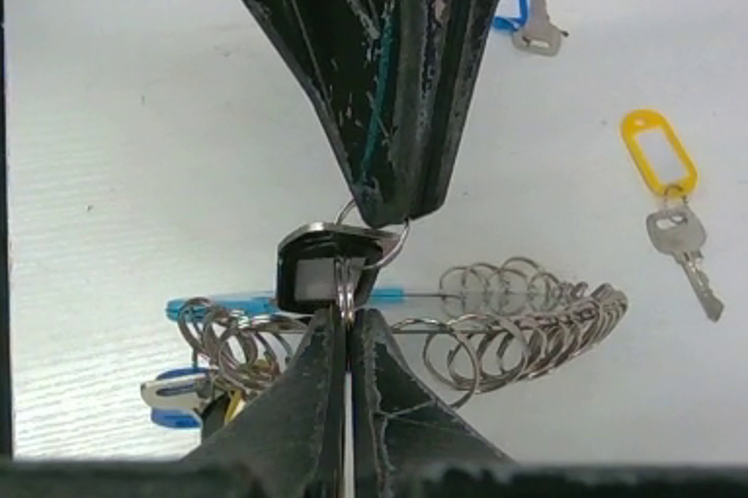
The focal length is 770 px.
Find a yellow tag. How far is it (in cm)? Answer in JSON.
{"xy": [663, 161], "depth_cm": 34.9}
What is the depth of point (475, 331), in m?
0.30
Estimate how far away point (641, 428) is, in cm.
29.3
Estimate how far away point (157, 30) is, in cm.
35.9
